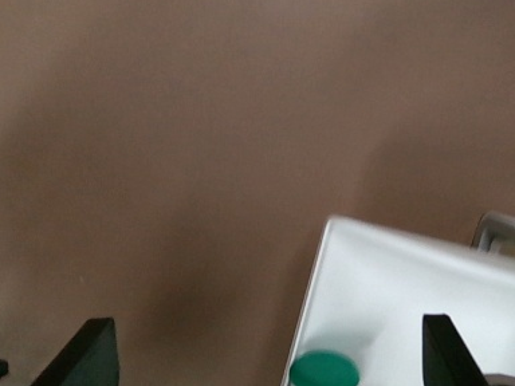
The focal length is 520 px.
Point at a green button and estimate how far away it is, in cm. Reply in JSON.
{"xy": [322, 375], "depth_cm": 27.9}
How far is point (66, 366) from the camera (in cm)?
12.1
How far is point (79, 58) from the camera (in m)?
0.36
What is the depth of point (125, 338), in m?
0.38
